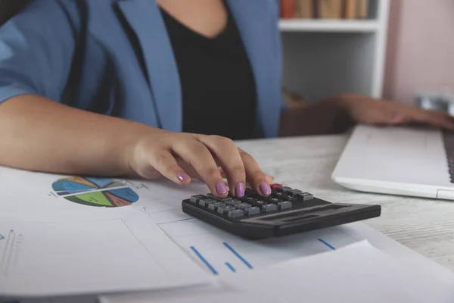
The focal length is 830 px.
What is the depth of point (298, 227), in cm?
74.9
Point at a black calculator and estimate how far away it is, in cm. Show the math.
Pixel: (274, 213)
Edge pixels: (183, 210), (380, 213)
Apparent span = sqrt((380 - 183)^2 + (213 - 210)^2) = 197 px
True span ≈ 18.5 cm
Distance from the camera = focal length * true span / apparent span = 830 * 18.5 / 197 = 77.9 cm
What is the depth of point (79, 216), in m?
0.816
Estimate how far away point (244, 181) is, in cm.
83.9
